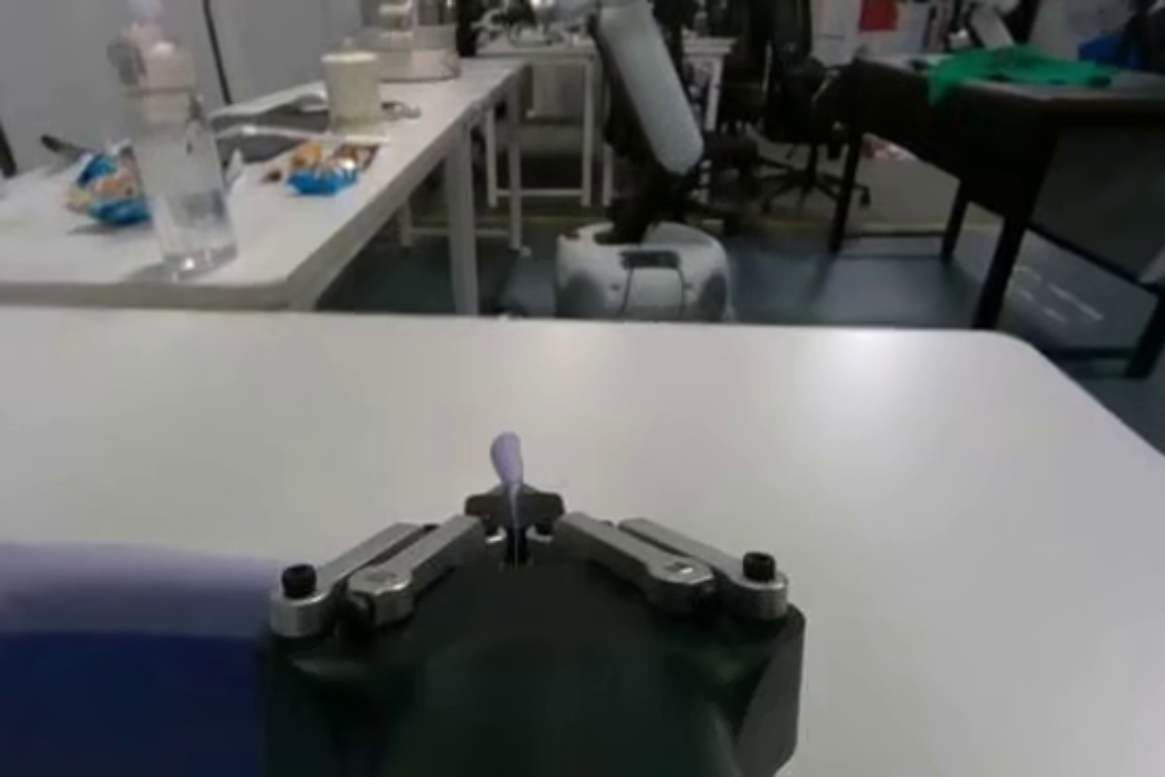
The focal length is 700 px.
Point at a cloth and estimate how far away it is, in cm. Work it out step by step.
Position in the image: (1018, 66)
Edge pixels: (929, 79), (1085, 62)
Size in pixels = √((1085 - 929)² + (79 - 62)²) = 157 px
Actual size ≈ 47.8 cm
Distance = focal length × actual size / size in pixels = 700 × 47.8 / 157 = 213.1 cm
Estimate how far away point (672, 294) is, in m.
2.15
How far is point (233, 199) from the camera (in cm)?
89.2
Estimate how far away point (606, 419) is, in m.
0.42
